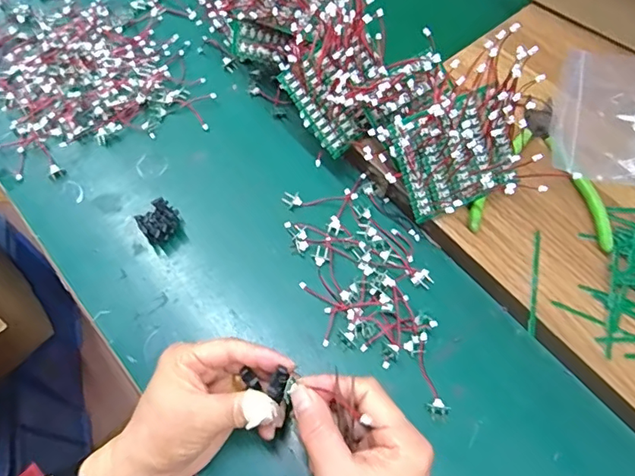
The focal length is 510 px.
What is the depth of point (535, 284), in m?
0.383
